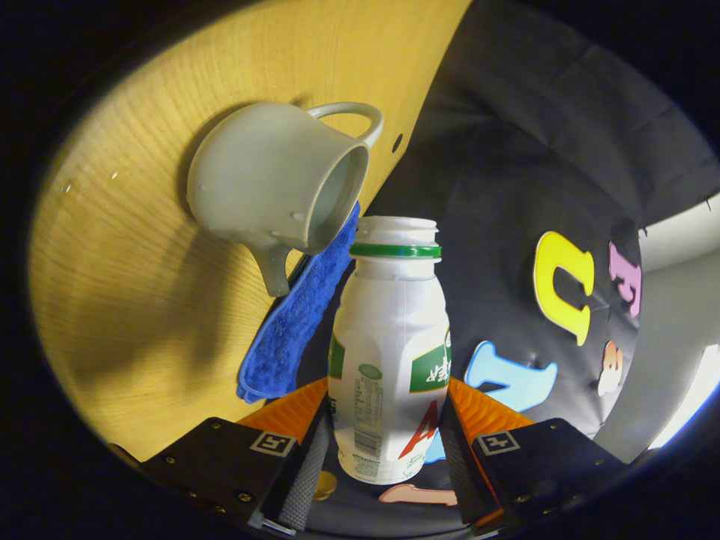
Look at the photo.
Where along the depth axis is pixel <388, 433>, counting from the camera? Maybe 81 millimeters.
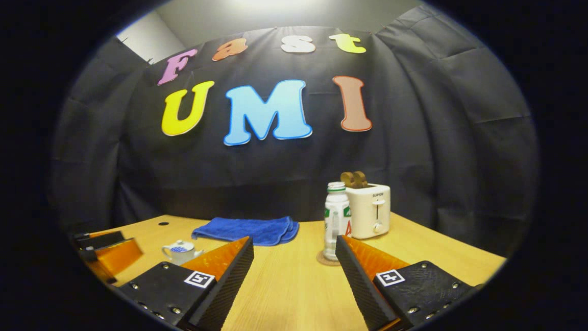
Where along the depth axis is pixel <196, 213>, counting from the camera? Maybe 644 millimeters.
